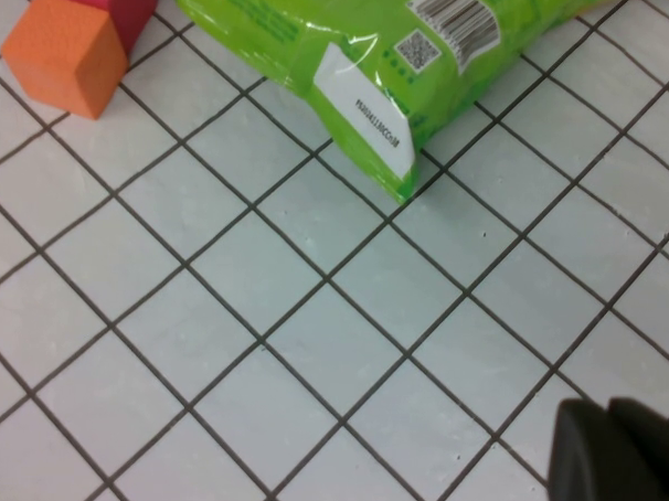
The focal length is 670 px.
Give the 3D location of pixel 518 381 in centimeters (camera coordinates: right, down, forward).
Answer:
(7.5, 5.3, 27.1)

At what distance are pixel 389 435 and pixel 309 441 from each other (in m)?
0.03

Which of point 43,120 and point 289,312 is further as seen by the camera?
point 43,120

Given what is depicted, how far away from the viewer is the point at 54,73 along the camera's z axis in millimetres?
281

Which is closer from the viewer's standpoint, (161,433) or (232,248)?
(161,433)

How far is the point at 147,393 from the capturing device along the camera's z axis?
26.1 centimetres

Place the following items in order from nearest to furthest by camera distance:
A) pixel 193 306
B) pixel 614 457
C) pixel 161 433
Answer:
pixel 614 457, pixel 161 433, pixel 193 306

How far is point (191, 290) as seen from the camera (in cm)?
27.8

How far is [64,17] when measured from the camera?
11.25 inches

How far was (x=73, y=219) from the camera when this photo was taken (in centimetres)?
28.8

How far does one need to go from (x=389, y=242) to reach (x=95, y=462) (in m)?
0.15

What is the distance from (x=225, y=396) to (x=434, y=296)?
9.6cm

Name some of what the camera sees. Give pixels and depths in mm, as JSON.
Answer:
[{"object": "green bag", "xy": [350, 55], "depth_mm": 259}]

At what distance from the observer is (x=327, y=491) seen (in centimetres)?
25.0

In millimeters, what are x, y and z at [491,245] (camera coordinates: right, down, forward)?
(69, -2, 294)

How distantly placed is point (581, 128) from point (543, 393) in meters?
0.13

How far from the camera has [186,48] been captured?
32.5 cm

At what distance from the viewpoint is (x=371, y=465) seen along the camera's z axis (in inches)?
10.04
